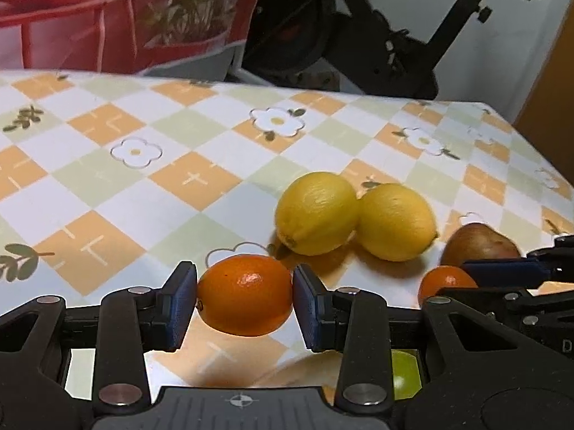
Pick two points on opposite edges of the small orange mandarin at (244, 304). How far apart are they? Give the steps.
Actual size ≈ 3.0 cm
Edge pixels: (244, 254), (244, 335)
Size in pixels = 335 - 254 = 81 px
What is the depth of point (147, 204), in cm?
30.4
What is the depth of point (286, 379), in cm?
18.8
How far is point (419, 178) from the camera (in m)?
0.398
